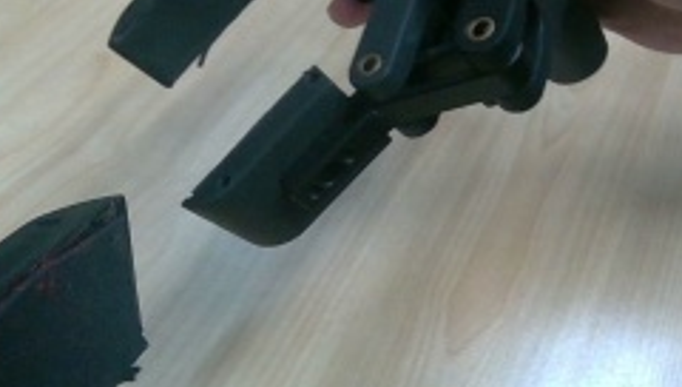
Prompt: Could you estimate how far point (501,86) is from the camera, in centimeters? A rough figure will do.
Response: 12

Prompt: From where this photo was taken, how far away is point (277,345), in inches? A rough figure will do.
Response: 10

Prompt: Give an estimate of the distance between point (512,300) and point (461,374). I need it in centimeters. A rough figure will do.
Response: 4

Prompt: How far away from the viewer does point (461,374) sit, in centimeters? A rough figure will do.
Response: 25

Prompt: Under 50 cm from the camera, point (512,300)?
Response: yes

